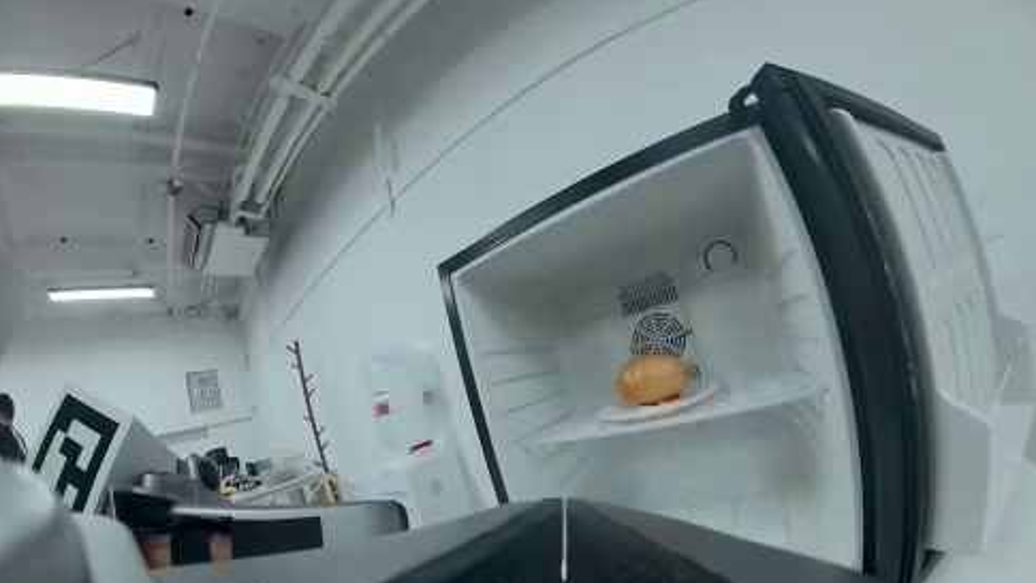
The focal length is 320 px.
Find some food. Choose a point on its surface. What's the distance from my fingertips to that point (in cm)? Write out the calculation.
Where the fingertips would meet: at (549, 491), depth ≈ 10.7 cm
Food: at (654, 376), depth ≈ 37.6 cm
Forward = object depth − fingertip depth = 37.6 − 10.7 = 26.9 cm
Right of the fingertips ≈ 10.9 cm
Down from the fingertips ≈ -0.9 cm
Straight-line distance = √(forward² + right² + down²) = √(26.9² + 10.9² + (-0.9)²) = 29.0 cm
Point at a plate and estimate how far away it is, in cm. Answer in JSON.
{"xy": [616, 415], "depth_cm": 39.0}
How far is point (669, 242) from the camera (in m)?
0.457
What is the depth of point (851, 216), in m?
0.170
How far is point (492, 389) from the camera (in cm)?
40.0
